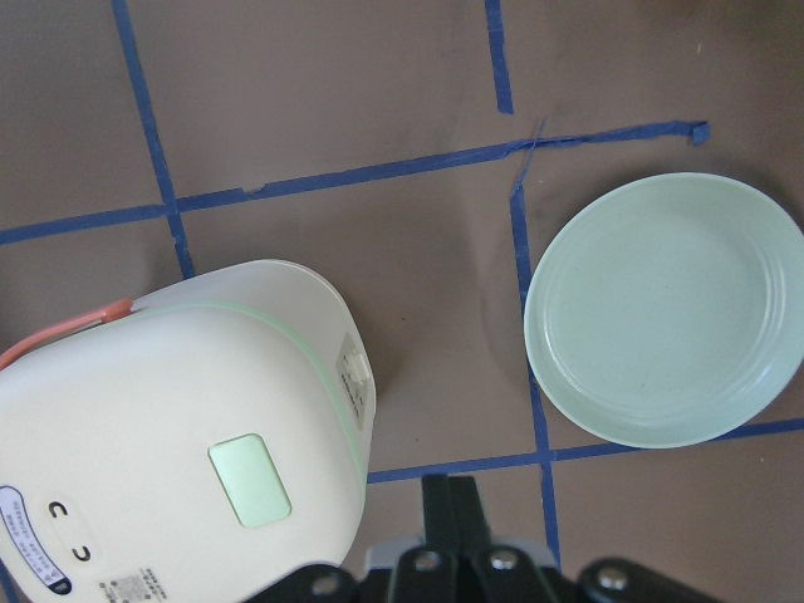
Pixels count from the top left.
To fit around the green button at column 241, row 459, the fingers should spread 1 inch.
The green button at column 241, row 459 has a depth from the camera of 10 inches.
